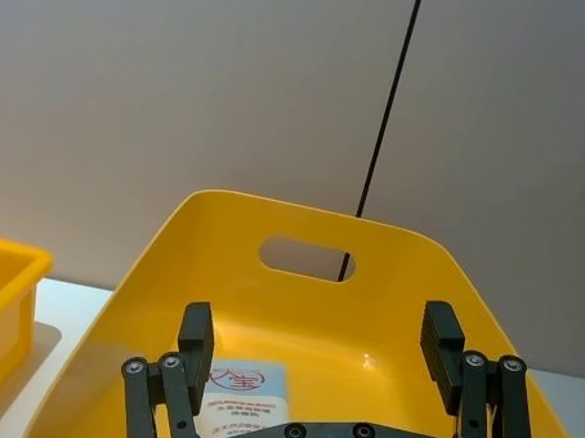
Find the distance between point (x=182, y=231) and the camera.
approx. 0.357 metres
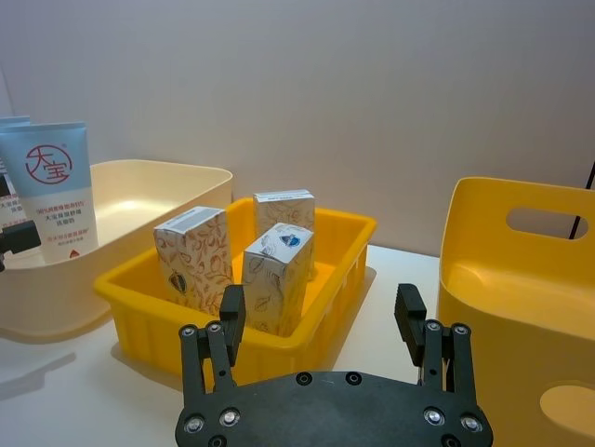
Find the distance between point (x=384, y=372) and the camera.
approx. 0.308 metres
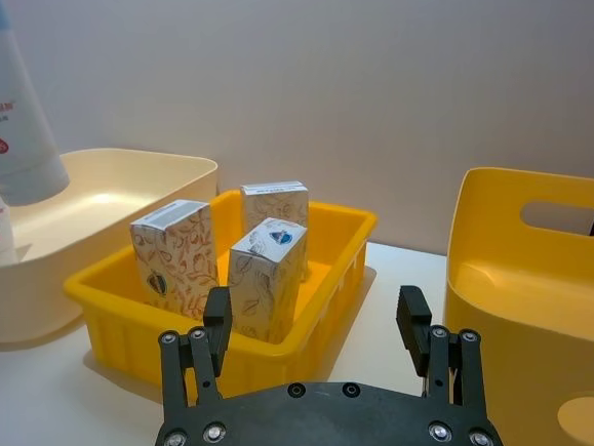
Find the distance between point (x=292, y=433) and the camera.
approx. 0.108 metres
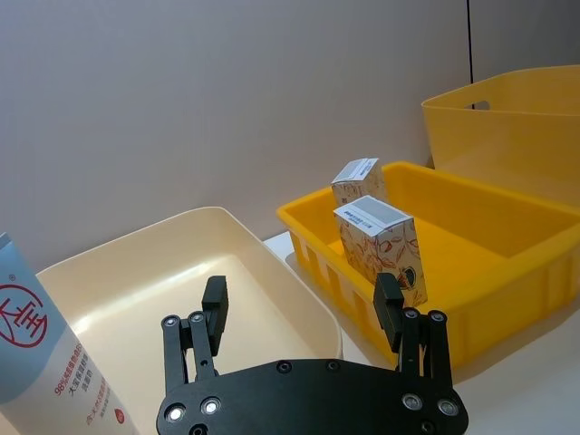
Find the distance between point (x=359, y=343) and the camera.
approx. 0.291 metres
